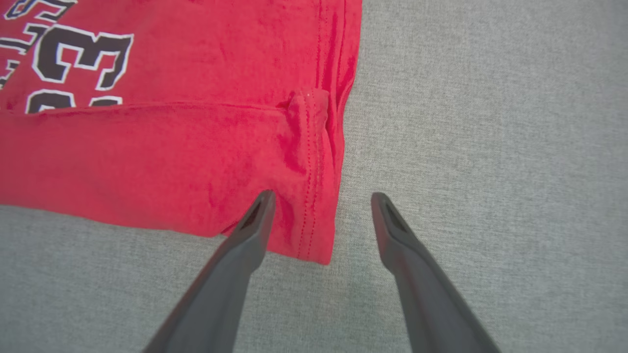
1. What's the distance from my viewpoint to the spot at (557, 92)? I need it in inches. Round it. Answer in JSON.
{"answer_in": 6}
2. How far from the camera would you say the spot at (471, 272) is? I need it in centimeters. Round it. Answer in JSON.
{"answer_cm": 13}
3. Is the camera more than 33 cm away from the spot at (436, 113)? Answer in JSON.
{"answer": false}
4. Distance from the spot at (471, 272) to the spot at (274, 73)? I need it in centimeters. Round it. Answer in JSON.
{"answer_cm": 16}
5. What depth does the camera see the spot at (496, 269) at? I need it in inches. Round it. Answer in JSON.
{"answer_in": 5}
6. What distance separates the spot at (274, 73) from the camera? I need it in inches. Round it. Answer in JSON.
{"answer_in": 6}
